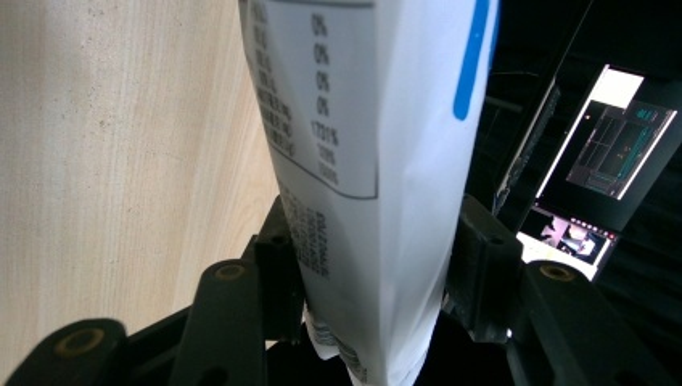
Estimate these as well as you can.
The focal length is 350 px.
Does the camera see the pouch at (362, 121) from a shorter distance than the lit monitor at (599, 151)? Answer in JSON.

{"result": true}

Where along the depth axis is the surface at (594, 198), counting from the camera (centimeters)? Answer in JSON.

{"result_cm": 139.4}

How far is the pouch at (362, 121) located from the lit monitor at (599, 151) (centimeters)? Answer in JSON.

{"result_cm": 164.5}

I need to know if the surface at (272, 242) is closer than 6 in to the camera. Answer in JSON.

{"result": true}

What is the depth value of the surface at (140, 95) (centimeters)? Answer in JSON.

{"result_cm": 17.4}

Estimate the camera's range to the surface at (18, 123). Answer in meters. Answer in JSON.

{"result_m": 0.139}

